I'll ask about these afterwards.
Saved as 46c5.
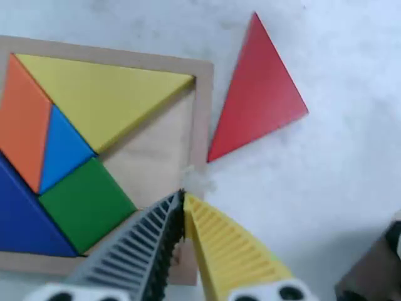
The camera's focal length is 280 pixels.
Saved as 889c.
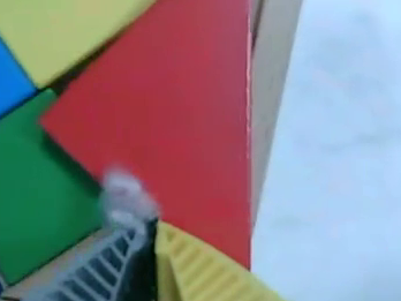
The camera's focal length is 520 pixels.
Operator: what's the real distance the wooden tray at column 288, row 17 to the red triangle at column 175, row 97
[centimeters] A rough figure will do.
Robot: 4 cm.
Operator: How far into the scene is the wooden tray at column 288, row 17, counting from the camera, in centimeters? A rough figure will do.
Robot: 13 cm.
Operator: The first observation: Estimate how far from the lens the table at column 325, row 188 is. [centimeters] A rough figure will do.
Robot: 16 cm.
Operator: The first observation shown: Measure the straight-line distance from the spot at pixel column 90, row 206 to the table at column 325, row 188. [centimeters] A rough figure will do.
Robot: 13 cm.
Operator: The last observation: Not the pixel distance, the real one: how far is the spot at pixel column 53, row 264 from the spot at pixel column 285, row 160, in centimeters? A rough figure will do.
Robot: 6 cm.
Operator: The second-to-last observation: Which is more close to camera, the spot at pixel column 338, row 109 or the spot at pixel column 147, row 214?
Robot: The spot at pixel column 147, row 214.
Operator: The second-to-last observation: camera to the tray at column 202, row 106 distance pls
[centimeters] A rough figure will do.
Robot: 16 cm.
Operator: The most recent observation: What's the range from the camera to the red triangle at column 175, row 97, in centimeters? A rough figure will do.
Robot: 12 cm.
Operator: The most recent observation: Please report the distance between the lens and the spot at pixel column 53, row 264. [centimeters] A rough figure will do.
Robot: 13 cm.
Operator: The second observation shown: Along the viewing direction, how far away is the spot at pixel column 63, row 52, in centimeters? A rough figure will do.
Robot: 12 cm.
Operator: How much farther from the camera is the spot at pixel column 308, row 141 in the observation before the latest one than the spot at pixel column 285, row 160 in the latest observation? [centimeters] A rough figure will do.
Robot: 3 cm.
